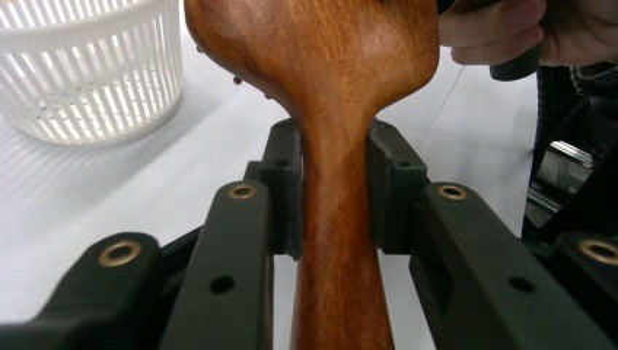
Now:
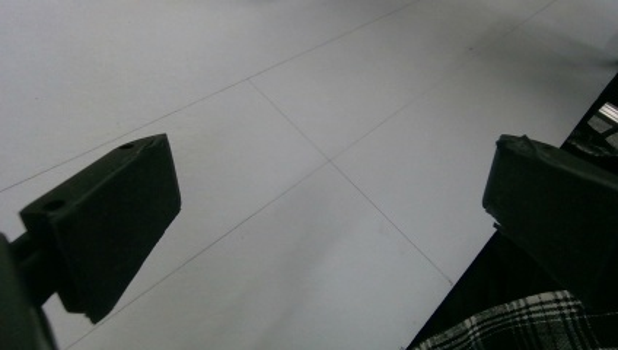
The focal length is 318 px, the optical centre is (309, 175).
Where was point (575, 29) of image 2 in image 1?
[480, 120]
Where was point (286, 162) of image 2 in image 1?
out of view
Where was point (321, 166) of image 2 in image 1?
out of view
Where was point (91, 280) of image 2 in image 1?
on the gripper
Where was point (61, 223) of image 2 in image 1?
on the gripper
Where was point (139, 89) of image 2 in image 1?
out of view
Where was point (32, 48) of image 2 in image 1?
out of view
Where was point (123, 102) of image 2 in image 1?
out of view
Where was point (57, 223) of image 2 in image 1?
on the gripper
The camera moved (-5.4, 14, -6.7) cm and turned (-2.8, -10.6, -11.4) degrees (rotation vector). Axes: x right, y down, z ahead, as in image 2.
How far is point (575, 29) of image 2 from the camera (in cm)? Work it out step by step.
Same point in image 1: (480, 120)
Lens distortion: small
Without the rotation = (480, 120) rotated by (2.8, 10.6, 11.4) degrees = (578, 142)
Shift in y = 142 − 29 = 113 px
Pixels from centre = 142 − 175 = -33 px
Depth = (focal length × move down − pixels from centre × move ahead) / shift = (318 × 14 − (-33) × (-6.7)) / 113 = (4452 − 221.1) / 113 = 4230.9 / 113 = 37.4 cm
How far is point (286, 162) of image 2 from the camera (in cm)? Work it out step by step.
Same point in image 1: out of view, so can't triangulate
Estimated depth ≈ 21.0 cm
